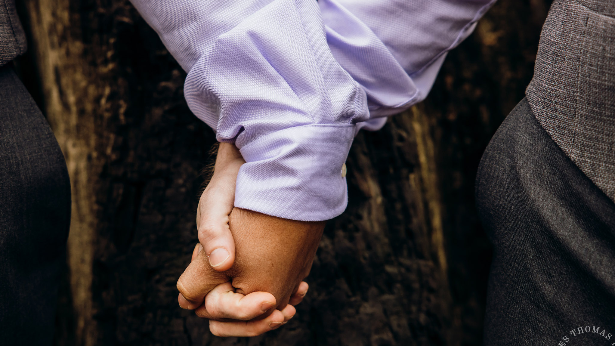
1. How wide does the hand have to open to take the shirt cuff at (296, 173) in m? Format: JSON
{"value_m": 0.095}
